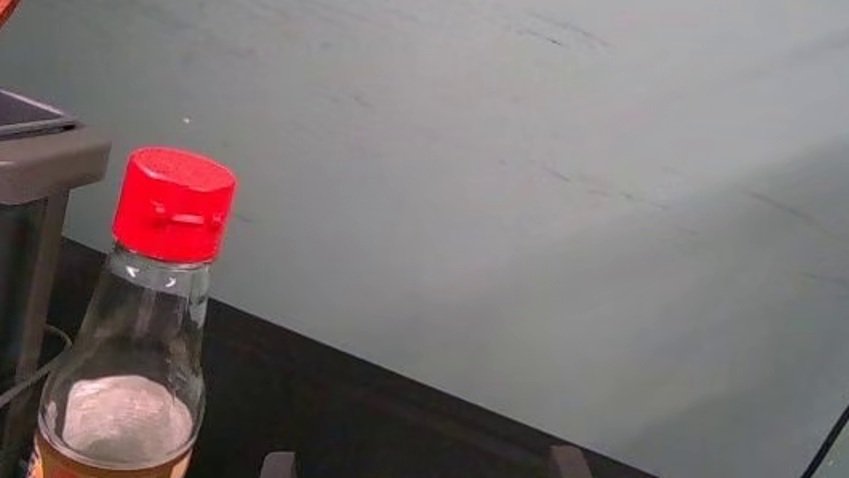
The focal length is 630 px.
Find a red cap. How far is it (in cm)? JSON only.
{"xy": [176, 192], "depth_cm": 16.0}
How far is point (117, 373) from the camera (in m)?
0.177
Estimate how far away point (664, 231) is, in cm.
69.1
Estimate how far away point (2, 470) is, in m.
0.217
